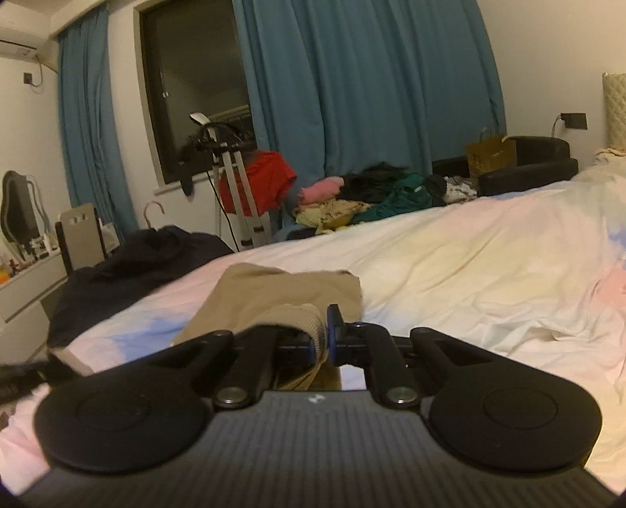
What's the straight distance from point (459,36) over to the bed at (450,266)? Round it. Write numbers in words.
One hundred seventy-eight centimetres
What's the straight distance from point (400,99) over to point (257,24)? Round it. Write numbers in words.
Ninety-seven centimetres
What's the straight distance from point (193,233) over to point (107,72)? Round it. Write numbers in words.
One hundred eighty-two centimetres
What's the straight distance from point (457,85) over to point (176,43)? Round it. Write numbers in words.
One hundred ninety-three centimetres
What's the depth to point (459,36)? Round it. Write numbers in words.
One hundred thirty-six centimetres
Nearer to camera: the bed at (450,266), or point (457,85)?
The bed at (450,266)
